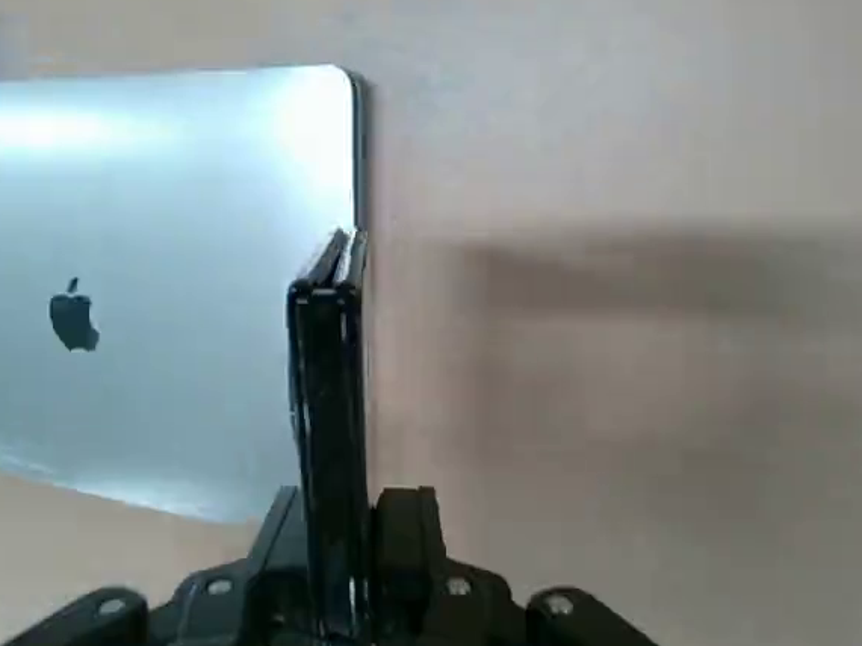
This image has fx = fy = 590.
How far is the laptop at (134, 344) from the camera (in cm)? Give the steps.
Real span ~ 21.1 cm
Edge pixels: (134, 76), (134, 503)
Span in the image = 503 - 76 = 427 px
Depth = focal length * real span / span in the image = 590 * 21.1 / 427 = 29.2 cm
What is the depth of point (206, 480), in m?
0.29
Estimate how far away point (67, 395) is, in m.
0.30
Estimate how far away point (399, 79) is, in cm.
21.9
